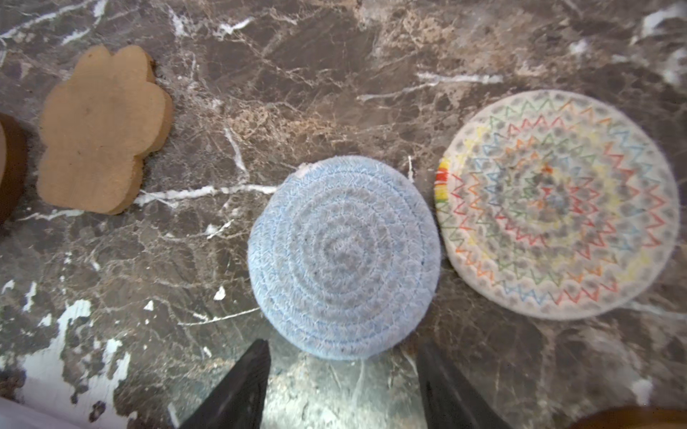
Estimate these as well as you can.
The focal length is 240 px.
Query: Camera-to-blue-grey woven coaster at pixel [344, 254] range? Use millimeters.
Result: 135mm
Query: distance from camera to the brown coaster at pixel [106, 119]? Use millimeters.
Result: 178mm
Query: How wide is the blue-grey woven coaster at pixel [344, 254], for grasping purposes? Use millimeters.
Result: 104mm
